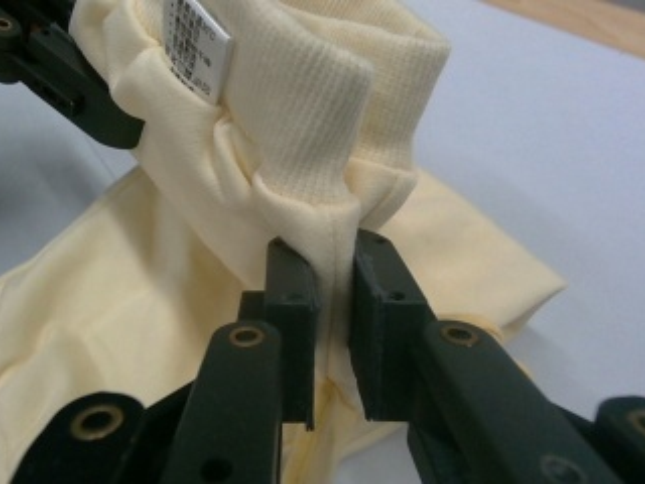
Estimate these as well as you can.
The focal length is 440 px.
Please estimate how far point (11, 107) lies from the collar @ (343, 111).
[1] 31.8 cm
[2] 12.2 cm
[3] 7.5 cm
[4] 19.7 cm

[1] 31.8 cm

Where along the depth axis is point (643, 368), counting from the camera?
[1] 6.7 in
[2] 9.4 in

[1] 6.7 in

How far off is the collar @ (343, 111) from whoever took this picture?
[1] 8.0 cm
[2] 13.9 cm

[1] 8.0 cm

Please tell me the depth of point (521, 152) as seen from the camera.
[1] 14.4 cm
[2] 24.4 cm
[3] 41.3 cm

[2] 24.4 cm

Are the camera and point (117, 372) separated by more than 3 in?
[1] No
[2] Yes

[2] Yes

